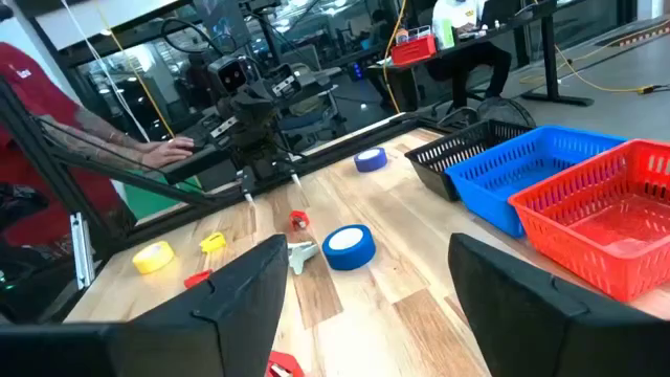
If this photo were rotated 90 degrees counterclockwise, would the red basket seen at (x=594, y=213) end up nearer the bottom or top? top
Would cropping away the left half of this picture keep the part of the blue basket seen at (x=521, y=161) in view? yes
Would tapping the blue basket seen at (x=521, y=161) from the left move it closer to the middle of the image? no
